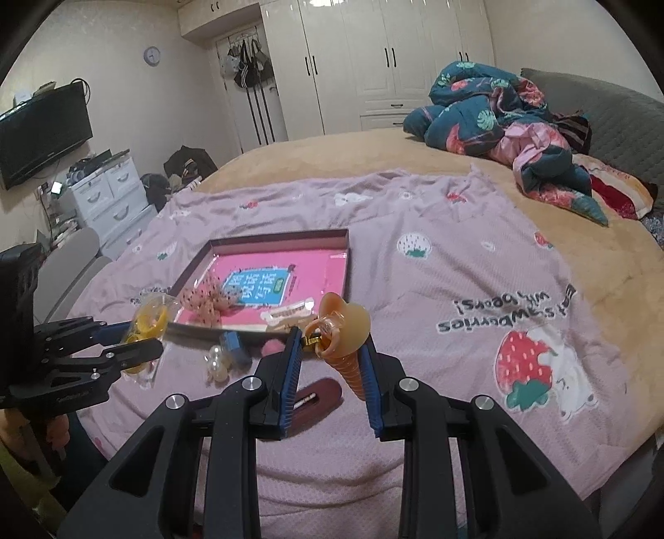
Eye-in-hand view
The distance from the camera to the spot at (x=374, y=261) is 411 mm.
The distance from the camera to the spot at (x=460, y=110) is 863 mm.
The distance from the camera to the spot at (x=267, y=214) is 615 mm.
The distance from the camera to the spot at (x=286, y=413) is 68 mm.
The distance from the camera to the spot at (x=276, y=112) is 2735 mm.
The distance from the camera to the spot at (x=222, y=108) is 2679 mm.
